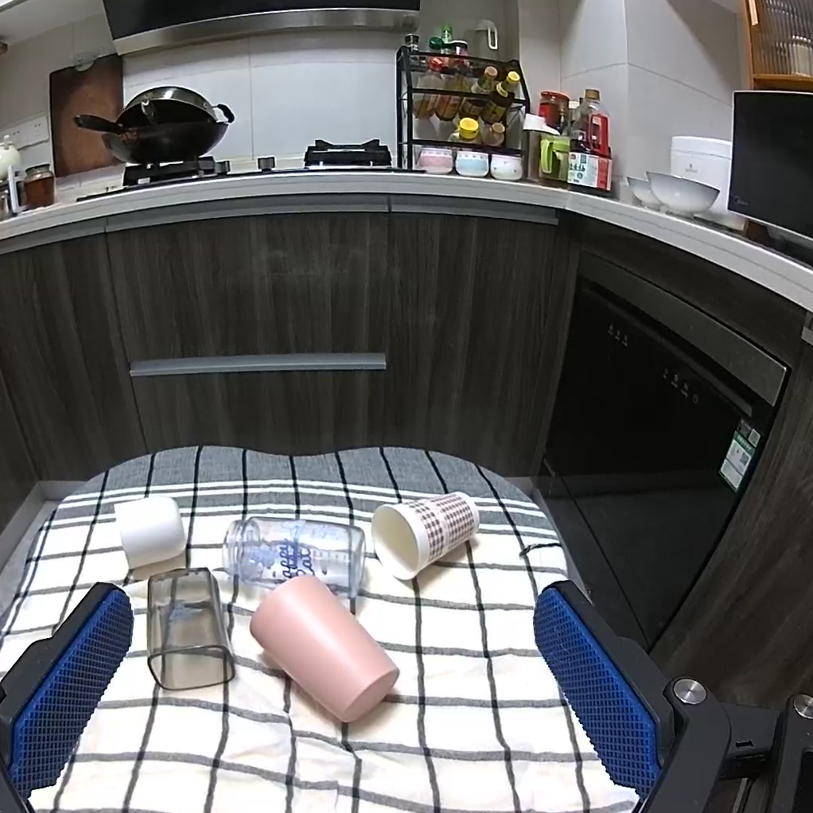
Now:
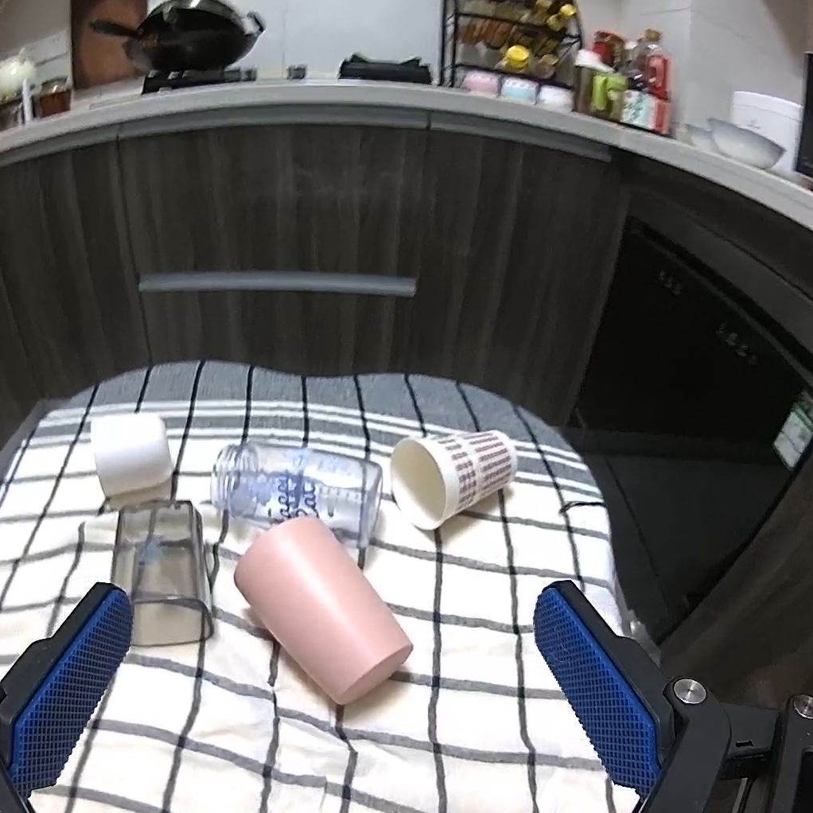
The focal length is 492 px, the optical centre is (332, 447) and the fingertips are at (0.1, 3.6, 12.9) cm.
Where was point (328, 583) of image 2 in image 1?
[327, 626]
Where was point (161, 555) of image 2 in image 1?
[185, 615]
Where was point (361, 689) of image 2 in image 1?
[360, 708]
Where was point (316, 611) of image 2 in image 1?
[319, 648]
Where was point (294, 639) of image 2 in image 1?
[302, 672]
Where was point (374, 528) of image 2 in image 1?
[361, 582]
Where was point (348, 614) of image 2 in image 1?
[344, 649]
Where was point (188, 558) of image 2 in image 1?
[209, 616]
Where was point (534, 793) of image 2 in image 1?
[512, 783]
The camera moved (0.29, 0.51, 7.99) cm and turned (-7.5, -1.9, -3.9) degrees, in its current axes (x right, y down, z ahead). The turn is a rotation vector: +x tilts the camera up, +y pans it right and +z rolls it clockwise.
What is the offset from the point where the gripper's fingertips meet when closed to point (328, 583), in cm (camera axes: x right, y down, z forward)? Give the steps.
Same point in image 1: (327, 626)
Lens distortion: too large to triangulate
Depth ~ 28.4 cm
Right of the camera ~ -0.2 cm
Down from the camera ~ 8.1 cm
From the fingertips = (right, down, depth) - fingertips = (-0.2, 8.1, 28.4) - (0.1, 3.6, 12.9) = (-0.3, 4.5, 15.5) cm
Between the fingers? no
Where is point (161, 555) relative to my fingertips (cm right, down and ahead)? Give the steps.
Same point in image 1: (185, 615)
Lens distortion: noticeable, but triangulation still works here
Without the rotation = (185, 615) rotated by (7.5, 1.9, 3.9) degrees = (199, 535)
Parallax in x = 199 - 161 = 38 px
Pixels from centre = 199 - 332 = -133 px
Depth = (focal length * move right - pixels from centre * move ahead) / parallax = (492 * 0.29 - (-133) * 7.99) / 38 = (142.68 - (-1062.67)) / 38 = 1205.35 / 38 = 31.7 cm
Right of the camera ~ -11.7 cm
Down from the camera ~ 7.4 cm
From the fingertips = (right, down, depth) - fingertips = (-11.7, 7.4, 31.7) - (0.1, 3.6, 12.9) = (-11.8, 3.8, 18.8) cm
Between the fingers? no
